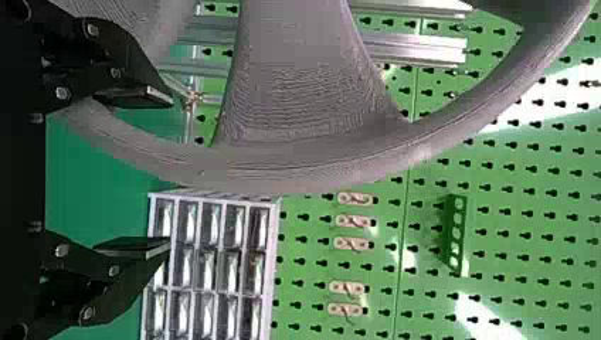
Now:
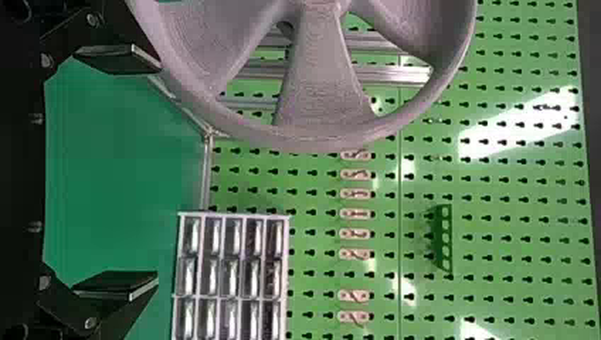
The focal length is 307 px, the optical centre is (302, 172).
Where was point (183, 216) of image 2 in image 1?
[154, 197]
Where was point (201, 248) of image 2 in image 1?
[174, 235]
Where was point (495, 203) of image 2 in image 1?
[517, 195]
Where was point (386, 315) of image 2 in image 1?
[381, 310]
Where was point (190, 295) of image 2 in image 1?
[161, 286]
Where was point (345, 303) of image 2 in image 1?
[337, 296]
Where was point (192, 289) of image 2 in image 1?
[162, 280]
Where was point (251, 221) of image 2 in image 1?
[232, 208]
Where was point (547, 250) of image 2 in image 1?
[571, 250]
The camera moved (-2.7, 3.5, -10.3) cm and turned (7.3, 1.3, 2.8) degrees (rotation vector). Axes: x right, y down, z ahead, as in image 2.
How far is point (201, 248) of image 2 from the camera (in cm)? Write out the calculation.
In image 1: (174, 235)
Lens distortion: small
Corrected for the turn = (174, 235) rotated by (-7.3, -1.3, -2.8) degrees = (165, 285)
Parallax in y = 285 - 248 = 37 px
Pixels from centre = 285 - 172 = 113 px
Depth = (focal length * move down - pixels from centre * move ahead) / parallax = (307 * 3.5 - 113 * (-10.3)) / 37 = (1074.5 - (-1163.9)) / 37 = 2238.4 / 37 = 60.5 cm
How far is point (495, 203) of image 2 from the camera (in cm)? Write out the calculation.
In image 1: (517, 195)
Lens distortion: small
Corrected for the turn = (517, 195) rotated by (-7.3, -1.3, -2.8) degrees = (512, 224)
Parallax in y = 224 - 203 = 21 px
Pixels from centre = 224 - 172 = 52 px
Depth = (focal length * move down - pixels from centre * move ahead) / parallax = (307 * 3.5 - 52 * (-10.3)) / 21 = (1074.5 - (-535.6)) / 21 = 1610.1 / 21 = 76.7 cm
